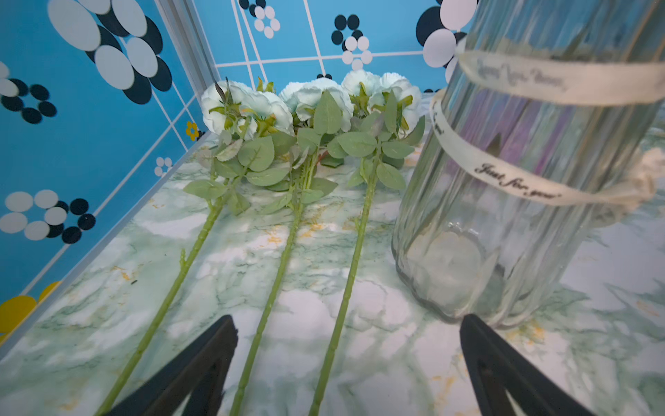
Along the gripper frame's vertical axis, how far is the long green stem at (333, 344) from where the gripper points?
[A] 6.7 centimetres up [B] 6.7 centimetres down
B
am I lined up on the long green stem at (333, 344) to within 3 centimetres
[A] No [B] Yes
A
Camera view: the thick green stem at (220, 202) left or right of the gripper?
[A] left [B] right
A
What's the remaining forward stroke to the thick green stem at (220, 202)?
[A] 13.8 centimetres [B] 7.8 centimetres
A
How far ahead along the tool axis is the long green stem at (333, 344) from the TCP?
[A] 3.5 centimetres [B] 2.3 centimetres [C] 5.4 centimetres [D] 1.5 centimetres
A
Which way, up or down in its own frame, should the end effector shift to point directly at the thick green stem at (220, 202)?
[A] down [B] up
A
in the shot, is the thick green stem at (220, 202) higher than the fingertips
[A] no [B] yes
B
